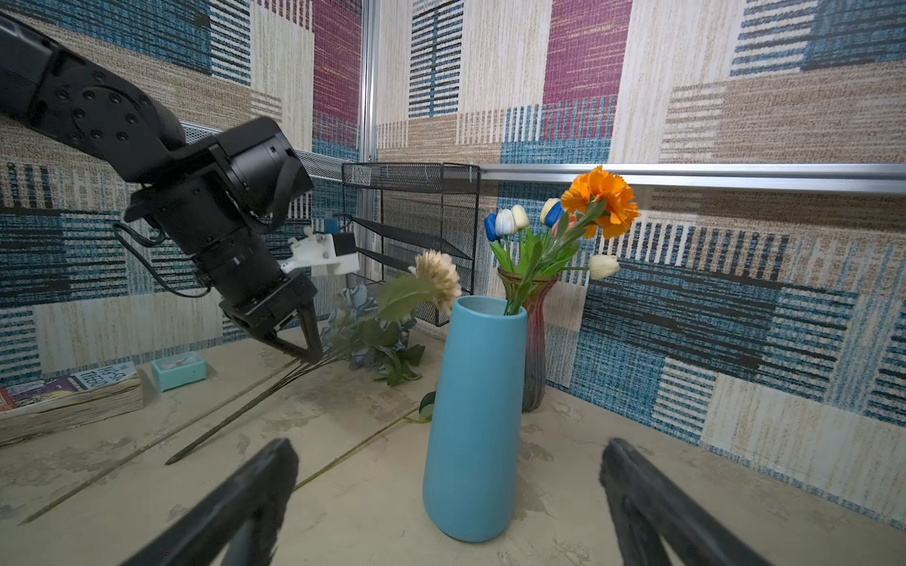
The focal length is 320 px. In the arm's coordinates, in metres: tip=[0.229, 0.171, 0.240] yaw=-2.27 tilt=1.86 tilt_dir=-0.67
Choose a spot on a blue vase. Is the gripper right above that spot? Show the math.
Blue vase: pixel (473, 445)
Going straight down, the gripper lands: below the picture
Gap right in the picture ≈ 0.037 m
Gap up in the picture ≈ 0.180 m
Picture right, in the arm's axes = (cos(yaw), sin(yaw)) = (cos(-2.27), sin(-2.27)) = (-0.644, -0.765)
Picture up, in the arm's axes = (-sin(yaw), cos(yaw)) = (0.765, -0.644)
Move = gap right × picture right + gap up × picture up = 0.037 × (-0.644, -0.765) + 0.180 × (0.765, -0.644) = (0.114, -0.144) m
Target = tip + move = (0.229, 0.171) + (0.114, -0.144) = (0.343, 0.027) m
Length of the move = √(0.114² + (-0.144)²) = 0.184 m
Lined up (within 0.02 m)? 0.184 ≥ 0.02, so no
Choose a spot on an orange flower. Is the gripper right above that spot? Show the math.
Orange flower: pixel (599, 185)
Going straight down, the gripper lands: below the picture
Gap right in the picture ≈ 0.145 m
Gap up in the picture ≈ 0.245 m
Picture right, in the arm's axes = (cos(yaw), sin(yaw)) = (cos(-2.27), sin(-2.27)) = (-0.644, -0.765)
Picture up, in the arm's axes = (-sin(yaw), cos(yaw)) = (0.765, -0.644)
Move = gap right × picture right + gap up × picture up = 0.145 × (-0.644, -0.765) + 0.245 × (0.765, -0.644) = (0.094, -0.269) m
Target = tip + move = (0.229, 0.171) + (0.094, -0.269) = (0.323, -0.098) m
Length of the move = √(0.094² + (-0.269)²) = 0.285 m
Lined up (within 0.02 m)? 0.285 ≥ 0.02, so no
